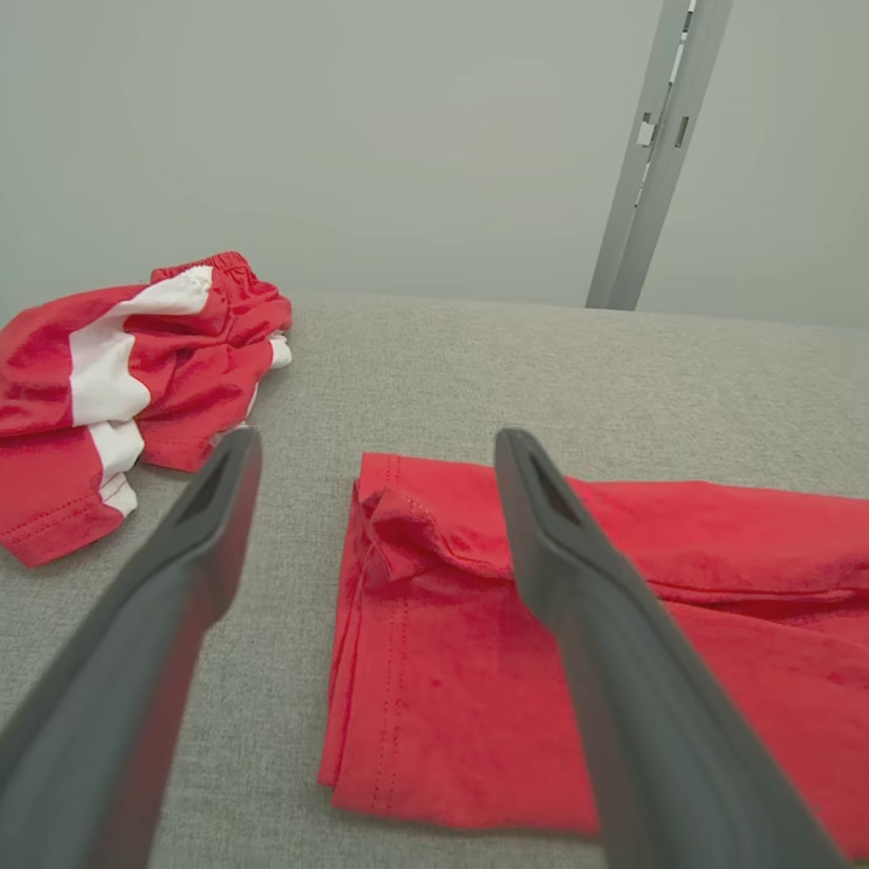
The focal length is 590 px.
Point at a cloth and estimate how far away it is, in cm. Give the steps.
Pixel: (112, 384)
Endpoints: (41, 306), (179, 469)
Size in pixels = sqrt((179 - 41)^2 + (469 - 306)^2) = 214 px
Physical size ≈ 10.6 cm
Depth = focal length * physical size / size in pixels = 590 * 10.6 / 214 = 29.2 cm
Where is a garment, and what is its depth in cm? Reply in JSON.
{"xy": [841, 599], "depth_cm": 23.0}
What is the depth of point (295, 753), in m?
0.20
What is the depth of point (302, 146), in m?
0.73
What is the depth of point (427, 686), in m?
0.20
